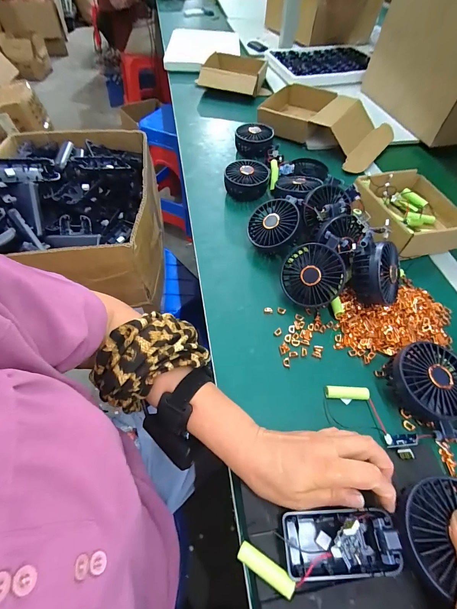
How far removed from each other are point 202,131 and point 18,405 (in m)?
0.724

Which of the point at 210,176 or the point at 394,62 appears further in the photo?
the point at 394,62

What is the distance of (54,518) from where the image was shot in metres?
0.179

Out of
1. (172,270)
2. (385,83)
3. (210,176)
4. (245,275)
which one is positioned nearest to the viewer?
(245,275)

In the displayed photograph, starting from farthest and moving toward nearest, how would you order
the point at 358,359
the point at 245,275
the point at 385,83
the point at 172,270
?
1. the point at 385,83
2. the point at 172,270
3. the point at 245,275
4. the point at 358,359

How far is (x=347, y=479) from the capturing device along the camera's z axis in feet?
0.796

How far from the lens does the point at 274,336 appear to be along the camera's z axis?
0.403 meters

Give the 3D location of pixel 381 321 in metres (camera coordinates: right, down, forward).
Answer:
(0.215, 0.024, 0.408)

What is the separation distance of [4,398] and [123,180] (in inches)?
18.14

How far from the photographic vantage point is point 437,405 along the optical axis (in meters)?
0.312

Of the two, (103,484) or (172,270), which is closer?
(103,484)

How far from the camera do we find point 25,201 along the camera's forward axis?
1.453ft

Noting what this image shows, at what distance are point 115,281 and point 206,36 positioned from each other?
1.159 metres

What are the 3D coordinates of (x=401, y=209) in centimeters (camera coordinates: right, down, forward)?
(32.8, -18.0, 55.2)

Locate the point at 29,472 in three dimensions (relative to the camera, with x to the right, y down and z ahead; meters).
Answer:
(-0.121, 0.102, 0.176)

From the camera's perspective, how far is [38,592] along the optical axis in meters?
0.157

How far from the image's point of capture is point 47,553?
0.169m

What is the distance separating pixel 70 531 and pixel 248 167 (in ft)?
1.863

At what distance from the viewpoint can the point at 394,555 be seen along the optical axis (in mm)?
241

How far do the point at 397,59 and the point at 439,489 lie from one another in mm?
1003

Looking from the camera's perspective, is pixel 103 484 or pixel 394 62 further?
pixel 394 62

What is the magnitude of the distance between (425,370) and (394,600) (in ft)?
0.683

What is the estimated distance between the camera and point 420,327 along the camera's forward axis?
41.1 centimetres
